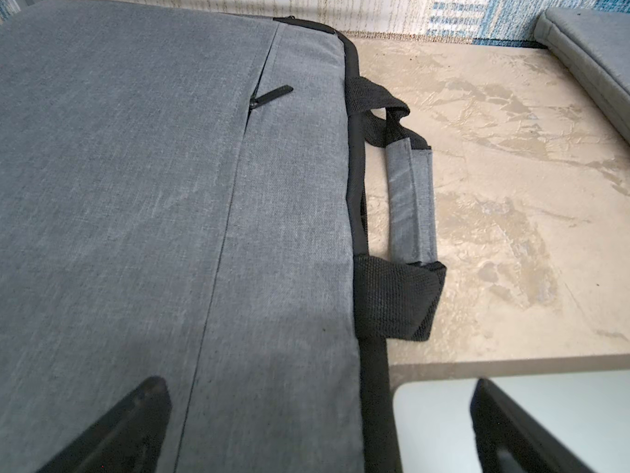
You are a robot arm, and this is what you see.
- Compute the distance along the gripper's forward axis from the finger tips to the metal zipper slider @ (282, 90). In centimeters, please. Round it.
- 17 centimeters.
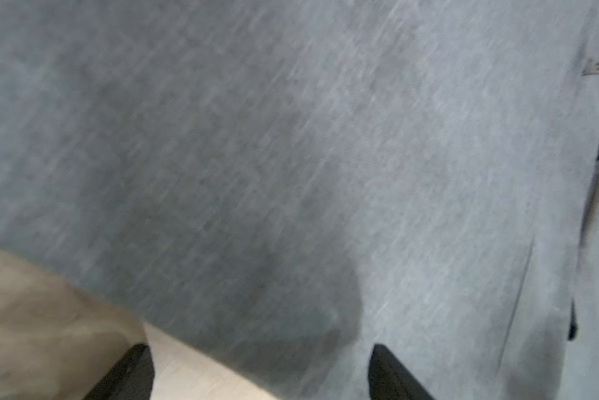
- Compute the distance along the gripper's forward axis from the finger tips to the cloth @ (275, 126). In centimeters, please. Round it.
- 2 centimeters.
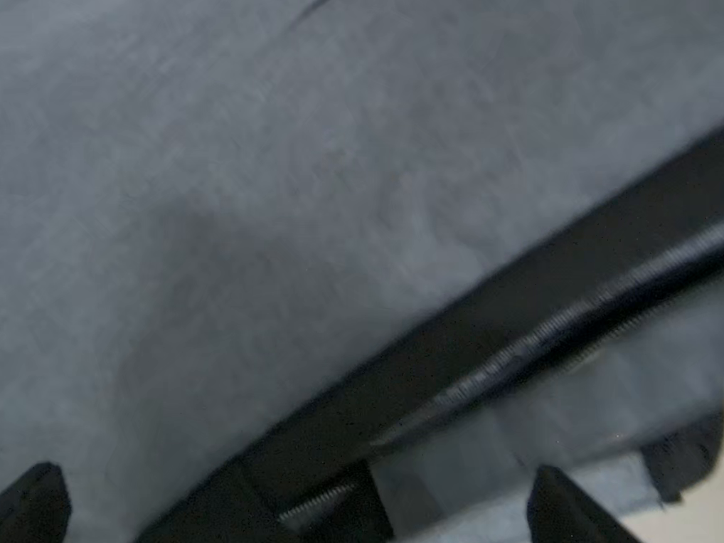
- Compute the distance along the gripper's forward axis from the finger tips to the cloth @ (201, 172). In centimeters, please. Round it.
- 8 centimeters.
